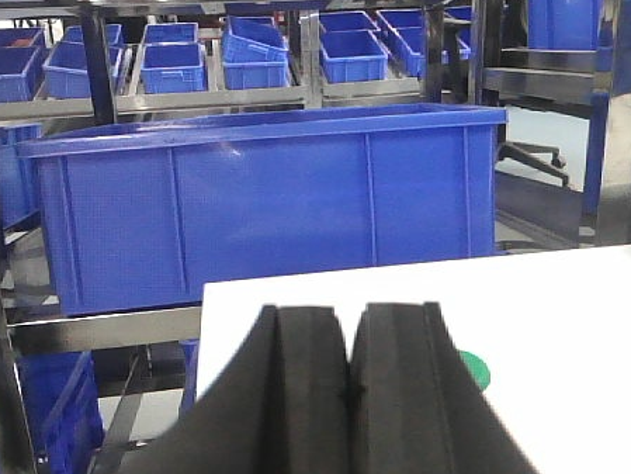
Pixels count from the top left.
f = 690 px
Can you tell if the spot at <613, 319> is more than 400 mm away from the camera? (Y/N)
Y.
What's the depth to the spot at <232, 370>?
Roughly 9.8 cm.
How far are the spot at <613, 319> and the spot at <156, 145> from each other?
Roughly 42.3 cm.
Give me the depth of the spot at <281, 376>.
Roughly 9.8 cm.
